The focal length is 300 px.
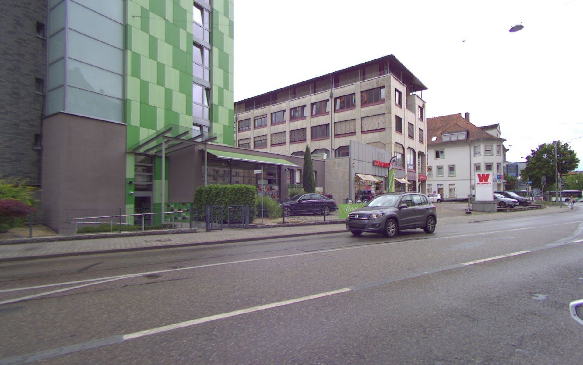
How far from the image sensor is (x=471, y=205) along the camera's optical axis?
28056mm

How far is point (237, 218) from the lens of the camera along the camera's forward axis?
14377 millimetres

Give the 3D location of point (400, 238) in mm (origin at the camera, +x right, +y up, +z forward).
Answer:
(3572, -1752, 9773)

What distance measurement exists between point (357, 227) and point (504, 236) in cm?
475

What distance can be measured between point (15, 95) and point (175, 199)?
8.45 m

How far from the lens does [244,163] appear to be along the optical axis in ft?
79.5

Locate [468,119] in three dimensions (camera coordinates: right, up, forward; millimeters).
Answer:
(35734, 12192, 60458)

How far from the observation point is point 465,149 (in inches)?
2249

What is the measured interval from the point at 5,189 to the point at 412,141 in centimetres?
3905

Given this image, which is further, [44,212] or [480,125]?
[480,125]

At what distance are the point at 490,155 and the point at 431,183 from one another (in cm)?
1118

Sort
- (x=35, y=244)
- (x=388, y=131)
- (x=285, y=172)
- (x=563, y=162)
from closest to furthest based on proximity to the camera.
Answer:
(x=35, y=244) < (x=285, y=172) < (x=388, y=131) < (x=563, y=162)

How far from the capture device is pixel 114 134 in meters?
15.5

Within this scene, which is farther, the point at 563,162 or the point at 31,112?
the point at 563,162

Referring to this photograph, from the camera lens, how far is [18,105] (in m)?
13.9

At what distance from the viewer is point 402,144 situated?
36249 mm

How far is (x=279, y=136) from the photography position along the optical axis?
4367 centimetres

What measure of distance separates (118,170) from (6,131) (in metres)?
4.60

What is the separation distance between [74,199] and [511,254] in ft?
54.9

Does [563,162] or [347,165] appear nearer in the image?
[347,165]

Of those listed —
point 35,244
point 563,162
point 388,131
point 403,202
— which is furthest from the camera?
point 563,162

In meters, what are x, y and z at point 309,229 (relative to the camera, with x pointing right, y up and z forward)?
(0.74, -1.84, 12.27)

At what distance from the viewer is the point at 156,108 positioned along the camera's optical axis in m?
17.6
